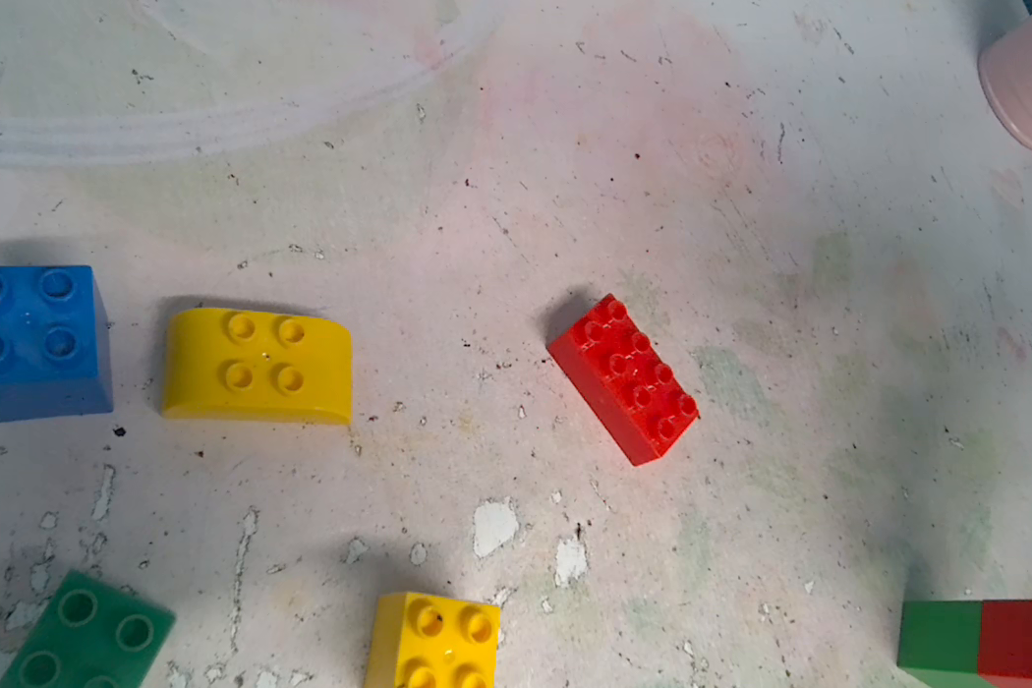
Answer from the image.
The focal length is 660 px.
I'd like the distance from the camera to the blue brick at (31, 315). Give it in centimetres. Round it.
18
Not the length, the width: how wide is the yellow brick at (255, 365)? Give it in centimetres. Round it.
3
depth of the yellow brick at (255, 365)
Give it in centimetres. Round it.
22
